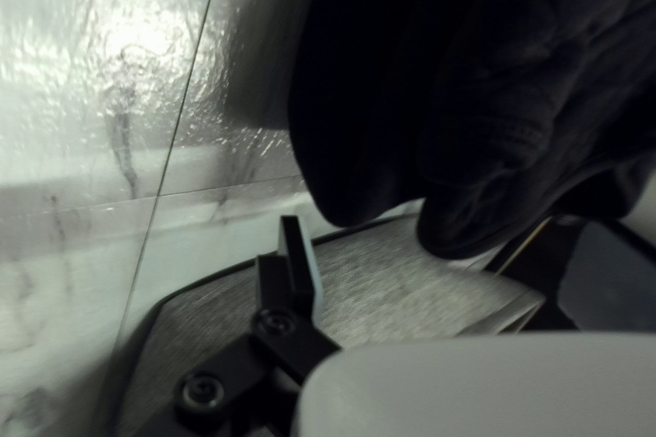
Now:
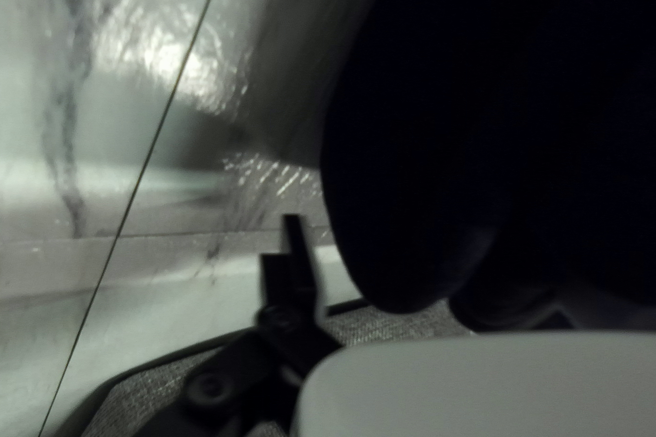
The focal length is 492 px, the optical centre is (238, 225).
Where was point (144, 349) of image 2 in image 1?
[183, 275]
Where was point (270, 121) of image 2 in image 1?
[247, 110]
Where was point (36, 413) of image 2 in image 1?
[114, 325]
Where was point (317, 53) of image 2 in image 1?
[271, 63]
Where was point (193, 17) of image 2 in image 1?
[189, 59]
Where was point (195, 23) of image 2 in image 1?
[191, 62]
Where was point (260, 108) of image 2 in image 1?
[239, 103]
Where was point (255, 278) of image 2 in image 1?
[255, 218]
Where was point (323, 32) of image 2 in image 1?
[273, 50]
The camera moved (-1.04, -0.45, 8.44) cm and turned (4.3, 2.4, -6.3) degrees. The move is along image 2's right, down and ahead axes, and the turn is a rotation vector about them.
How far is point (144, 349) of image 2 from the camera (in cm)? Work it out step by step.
In image 1: (183, 275)
Lens distortion: small
Corrected for the turn = (183, 275) rotated by (-4.3, -2.4, 6.3) degrees = (154, 305)
Shift in y = 305 - 349 = -44 px
Pixels from centre = 305 - 225 = 80 px
Depth = (focal length × move down - pixels from centre × move ahead) / shift = (492 × (-0.45) - 80 × 8.44) / (-44) = (-221.4 - 675.2) / (-44) = -896.6 / (-44) = 20.4 cm
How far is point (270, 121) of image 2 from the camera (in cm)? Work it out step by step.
In image 1: (247, 110)
Lens distortion: small
Corrected for the turn = (247, 110) rotated by (-4.3, -2.4, 6.3) degrees = (237, 149)
Shift in x = 237 - 270 = -33 px
Pixels from centre = 237 - 238 = -1 px
Depth = (focal length × move right - pixels from centre × move ahead) / shift = (492 × (-1.04) - (-1) × 8.44) / (-33) = (-511.68 - (-8.44)) / (-33) = -503.24 / (-33) = 15.2 cm
